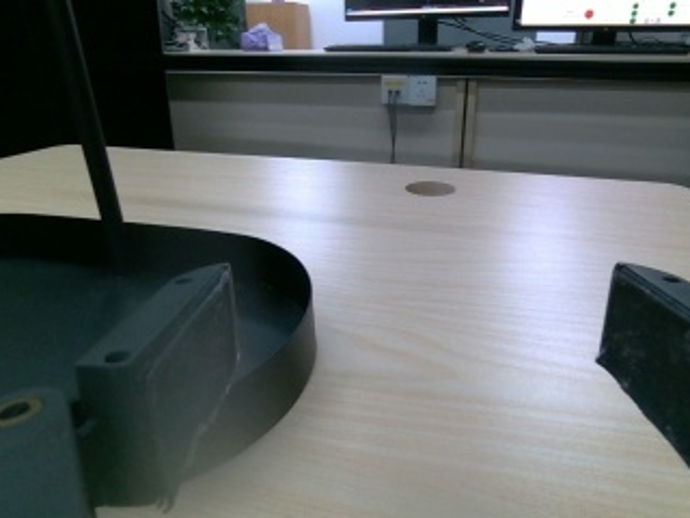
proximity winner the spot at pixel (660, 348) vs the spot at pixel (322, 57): the spot at pixel (660, 348)
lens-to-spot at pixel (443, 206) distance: 0.41 meters
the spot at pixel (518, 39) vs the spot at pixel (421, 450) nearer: the spot at pixel (421, 450)
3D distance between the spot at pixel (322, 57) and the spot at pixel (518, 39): 0.69 meters
